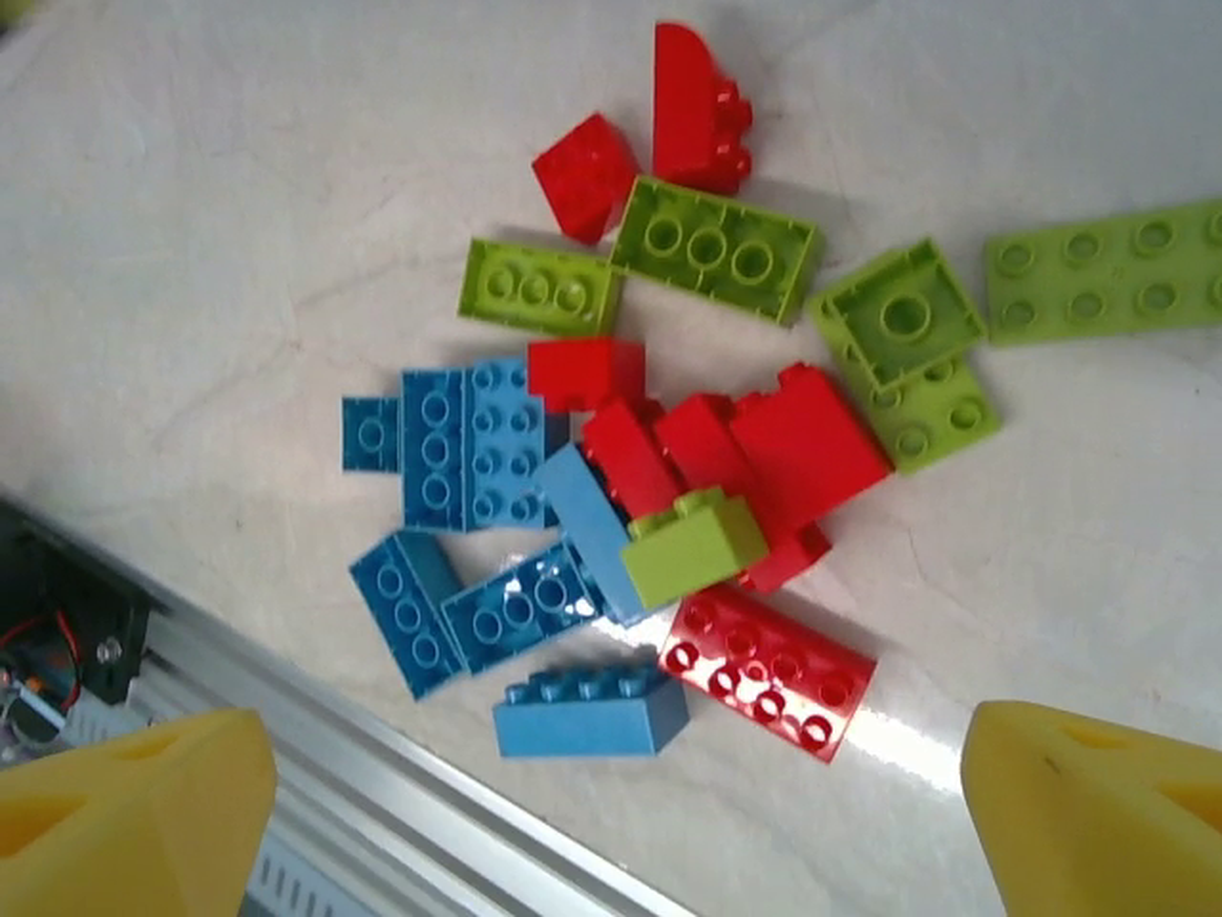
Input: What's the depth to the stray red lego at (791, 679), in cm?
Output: about 23.3cm
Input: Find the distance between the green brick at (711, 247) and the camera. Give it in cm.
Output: about 24.6cm
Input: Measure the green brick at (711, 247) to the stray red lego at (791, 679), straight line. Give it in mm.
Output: about 141mm
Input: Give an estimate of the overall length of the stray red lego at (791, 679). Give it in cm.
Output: about 6.2cm
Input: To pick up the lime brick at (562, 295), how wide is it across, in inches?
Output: about 1.2in
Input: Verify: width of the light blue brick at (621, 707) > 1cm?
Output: yes
